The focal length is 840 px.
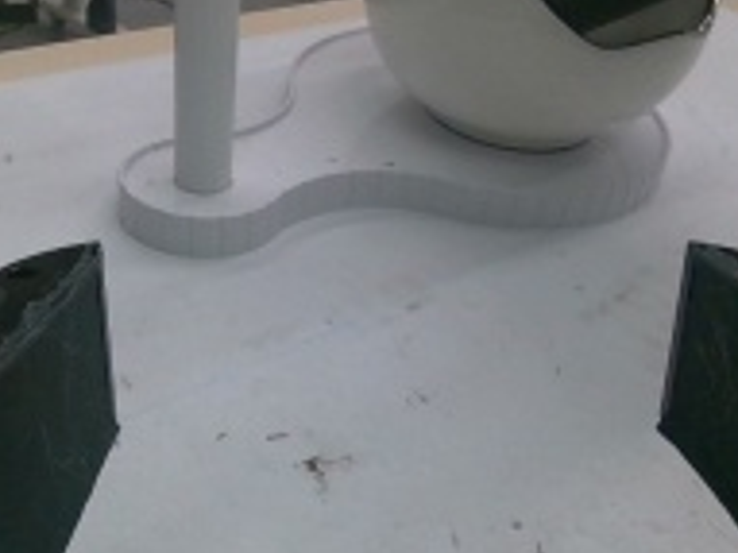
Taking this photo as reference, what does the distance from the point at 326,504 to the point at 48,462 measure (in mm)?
129

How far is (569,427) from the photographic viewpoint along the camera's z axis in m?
0.24

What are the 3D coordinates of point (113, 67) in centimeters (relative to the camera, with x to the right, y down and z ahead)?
(-12.0, -9.8, 39.0)

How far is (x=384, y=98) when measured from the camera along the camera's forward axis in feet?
1.22

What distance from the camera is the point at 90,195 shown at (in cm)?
30.2

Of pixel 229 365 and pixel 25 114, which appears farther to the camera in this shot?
pixel 25 114

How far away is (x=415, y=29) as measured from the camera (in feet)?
1.03

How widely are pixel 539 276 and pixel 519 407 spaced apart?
69 mm

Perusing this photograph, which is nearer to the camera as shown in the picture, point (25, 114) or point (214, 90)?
point (214, 90)

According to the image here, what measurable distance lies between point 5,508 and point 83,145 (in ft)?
0.91

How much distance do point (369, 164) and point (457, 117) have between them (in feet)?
0.14

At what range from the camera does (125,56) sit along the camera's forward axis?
40.2 centimetres

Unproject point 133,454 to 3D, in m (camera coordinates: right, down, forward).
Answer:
(-0.060, 0.045, 0.210)

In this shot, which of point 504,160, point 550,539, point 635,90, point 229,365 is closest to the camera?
point 550,539

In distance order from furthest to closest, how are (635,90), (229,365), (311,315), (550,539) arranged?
(635,90), (311,315), (229,365), (550,539)

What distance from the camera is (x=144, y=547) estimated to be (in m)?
0.19

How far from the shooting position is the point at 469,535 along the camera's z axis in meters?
0.20

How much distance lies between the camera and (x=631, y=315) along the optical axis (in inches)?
11.38

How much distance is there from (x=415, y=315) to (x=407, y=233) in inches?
1.88

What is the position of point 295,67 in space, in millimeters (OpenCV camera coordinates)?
(-34, -95, 381)

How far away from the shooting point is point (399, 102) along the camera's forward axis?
0.37 m

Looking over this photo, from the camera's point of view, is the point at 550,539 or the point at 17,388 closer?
the point at 17,388

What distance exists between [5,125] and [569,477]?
256mm
